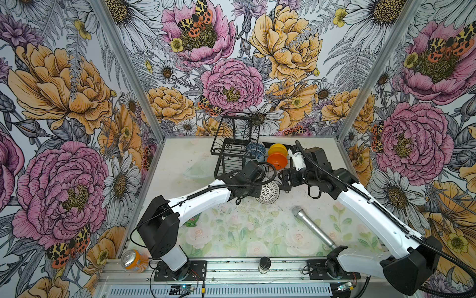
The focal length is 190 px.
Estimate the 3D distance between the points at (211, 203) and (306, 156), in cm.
32.3
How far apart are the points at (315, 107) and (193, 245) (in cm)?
97.5
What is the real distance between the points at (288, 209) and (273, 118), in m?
0.556
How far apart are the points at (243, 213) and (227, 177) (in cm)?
37.1
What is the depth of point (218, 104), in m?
1.091
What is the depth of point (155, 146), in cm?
122.3
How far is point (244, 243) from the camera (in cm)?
82.9
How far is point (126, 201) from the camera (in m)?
0.906
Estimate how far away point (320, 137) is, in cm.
126.7
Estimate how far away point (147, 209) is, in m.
0.471
